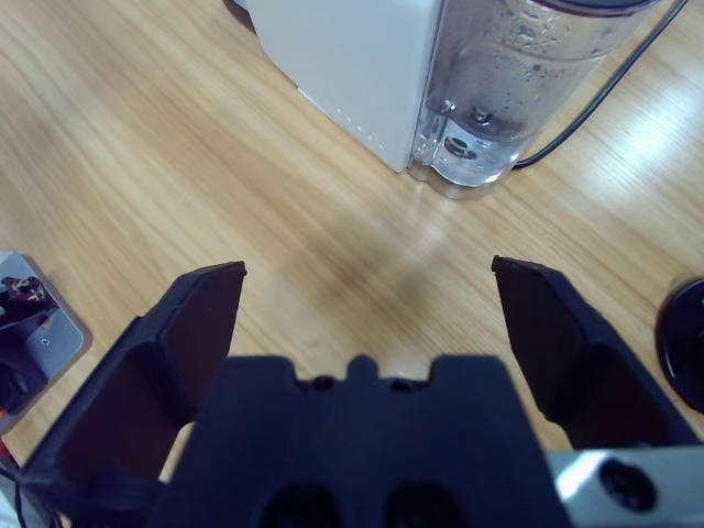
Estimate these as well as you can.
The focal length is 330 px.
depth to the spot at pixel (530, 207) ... 0.273 metres
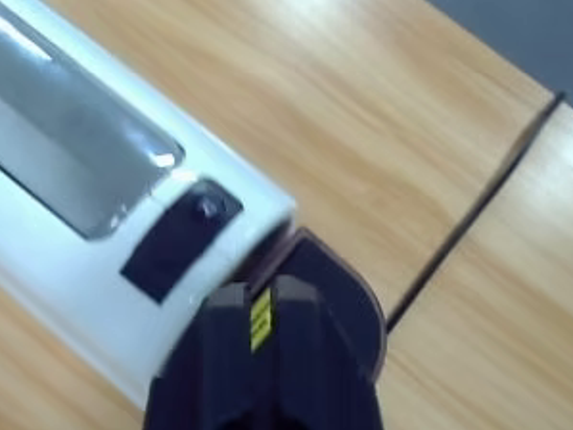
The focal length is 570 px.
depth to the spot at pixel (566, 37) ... 1.570 metres
